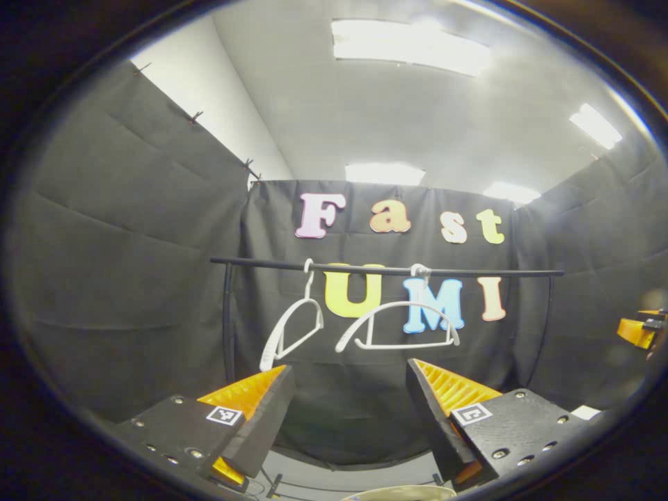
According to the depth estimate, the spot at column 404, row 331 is 101.1 centimeters from the camera.
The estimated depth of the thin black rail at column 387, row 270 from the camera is 48.2 centimeters.
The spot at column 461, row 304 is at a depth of 105.7 centimeters.
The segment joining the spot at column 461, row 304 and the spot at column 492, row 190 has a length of 313.0 centimeters.
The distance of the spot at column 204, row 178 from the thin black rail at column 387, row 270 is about 107.6 centimeters.
